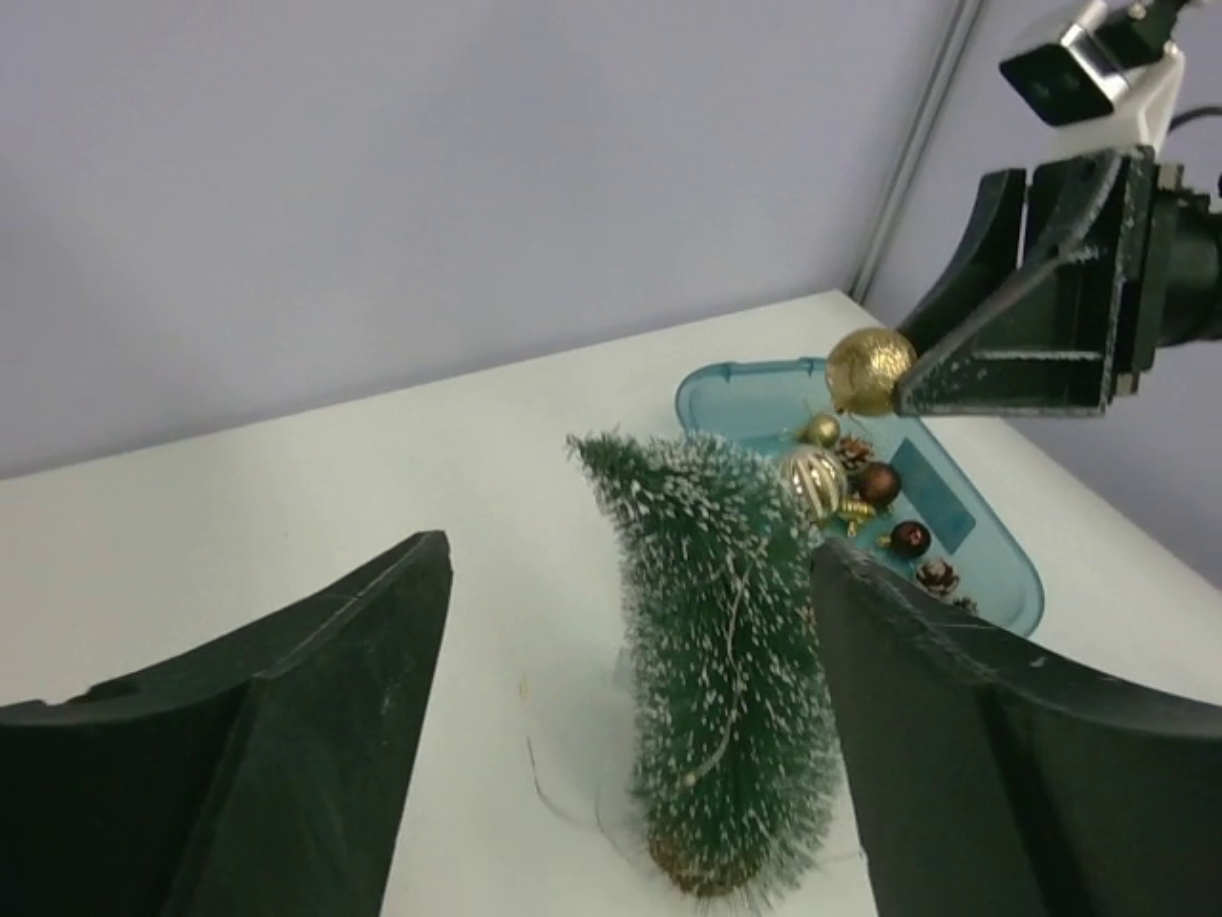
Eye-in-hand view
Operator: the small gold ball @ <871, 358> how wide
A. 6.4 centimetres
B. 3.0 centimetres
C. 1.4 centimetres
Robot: B.
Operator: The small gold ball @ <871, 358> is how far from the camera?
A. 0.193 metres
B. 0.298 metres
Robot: B.
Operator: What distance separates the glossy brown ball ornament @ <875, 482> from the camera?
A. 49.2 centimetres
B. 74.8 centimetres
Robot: B.
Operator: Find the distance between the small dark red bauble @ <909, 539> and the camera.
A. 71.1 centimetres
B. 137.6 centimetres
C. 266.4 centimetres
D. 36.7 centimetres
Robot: A.
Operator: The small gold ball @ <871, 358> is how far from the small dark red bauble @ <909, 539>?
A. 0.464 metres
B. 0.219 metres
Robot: A.
